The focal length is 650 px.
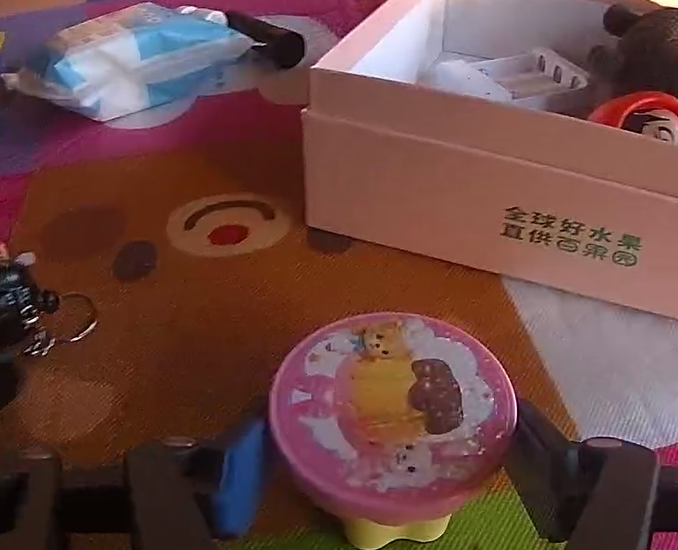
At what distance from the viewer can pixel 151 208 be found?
271 mm

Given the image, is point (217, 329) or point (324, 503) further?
point (217, 329)

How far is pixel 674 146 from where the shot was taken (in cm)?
18.0

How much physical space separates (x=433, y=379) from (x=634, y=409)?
98mm

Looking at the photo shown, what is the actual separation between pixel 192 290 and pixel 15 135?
0.572 feet

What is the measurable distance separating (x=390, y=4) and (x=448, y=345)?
188 mm

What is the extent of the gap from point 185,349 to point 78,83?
0.537 feet

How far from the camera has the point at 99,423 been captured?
0.190 metres

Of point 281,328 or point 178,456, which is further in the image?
point 281,328

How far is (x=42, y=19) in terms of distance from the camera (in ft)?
1.350

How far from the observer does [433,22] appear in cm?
33.4

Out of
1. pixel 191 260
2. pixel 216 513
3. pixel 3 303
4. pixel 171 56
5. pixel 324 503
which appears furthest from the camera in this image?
pixel 171 56

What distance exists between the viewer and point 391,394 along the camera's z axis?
5.02 inches

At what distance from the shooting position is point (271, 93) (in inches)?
13.71

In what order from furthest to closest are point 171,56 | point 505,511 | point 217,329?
1. point 171,56
2. point 217,329
3. point 505,511

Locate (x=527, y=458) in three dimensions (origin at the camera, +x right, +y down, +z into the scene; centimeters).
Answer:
(3.3, 3.3, 10.9)

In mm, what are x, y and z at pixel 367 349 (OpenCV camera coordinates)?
(6, 15, 136)

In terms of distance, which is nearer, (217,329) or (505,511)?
(505,511)

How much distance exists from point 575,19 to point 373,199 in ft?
0.652

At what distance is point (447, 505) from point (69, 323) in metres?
0.161

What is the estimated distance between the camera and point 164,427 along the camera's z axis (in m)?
0.189

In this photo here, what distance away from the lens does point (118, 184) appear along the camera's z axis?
0.936 feet

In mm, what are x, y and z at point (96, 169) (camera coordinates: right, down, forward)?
(-117, -50, 297)
